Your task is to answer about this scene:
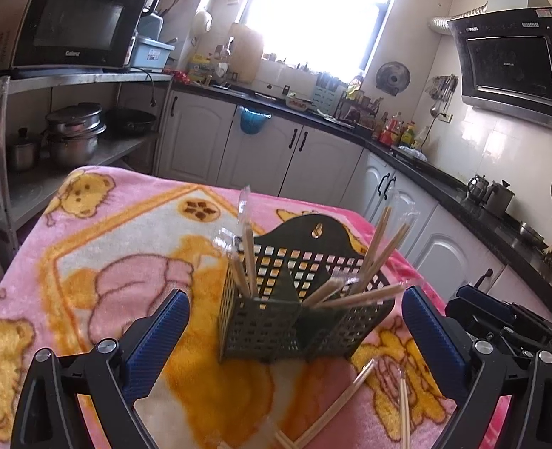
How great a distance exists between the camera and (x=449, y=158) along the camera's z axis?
1.459 metres

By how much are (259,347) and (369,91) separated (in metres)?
2.154

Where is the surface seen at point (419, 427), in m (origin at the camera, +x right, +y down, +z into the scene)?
(0.177, 0.261, 0.220)

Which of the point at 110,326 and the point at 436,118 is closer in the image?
the point at 110,326

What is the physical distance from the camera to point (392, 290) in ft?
0.605

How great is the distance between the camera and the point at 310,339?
27.6 centimetres

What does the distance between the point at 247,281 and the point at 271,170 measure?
1467 mm

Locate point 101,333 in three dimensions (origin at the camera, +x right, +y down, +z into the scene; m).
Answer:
(-0.199, 0.122, 0.230)

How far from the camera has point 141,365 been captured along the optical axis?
0.069 m

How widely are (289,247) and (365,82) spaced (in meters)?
2.074

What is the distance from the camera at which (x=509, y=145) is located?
3.139ft

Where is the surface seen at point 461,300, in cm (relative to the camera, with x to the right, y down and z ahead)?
(12.4, 5.2, 13.9)

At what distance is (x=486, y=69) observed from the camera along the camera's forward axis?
94.2cm

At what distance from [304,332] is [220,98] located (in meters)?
1.456

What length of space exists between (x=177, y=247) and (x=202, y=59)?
1836mm

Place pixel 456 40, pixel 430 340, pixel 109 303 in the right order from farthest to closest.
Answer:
pixel 456 40 → pixel 109 303 → pixel 430 340

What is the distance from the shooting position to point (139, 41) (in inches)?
32.98

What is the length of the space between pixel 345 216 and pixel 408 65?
6.208 feet

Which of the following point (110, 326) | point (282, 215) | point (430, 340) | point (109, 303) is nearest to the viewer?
point (430, 340)

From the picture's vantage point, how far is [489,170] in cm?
110.4

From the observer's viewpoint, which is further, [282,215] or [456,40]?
[456,40]

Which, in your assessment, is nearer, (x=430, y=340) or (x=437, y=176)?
(x=430, y=340)

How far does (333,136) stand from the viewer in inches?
60.18
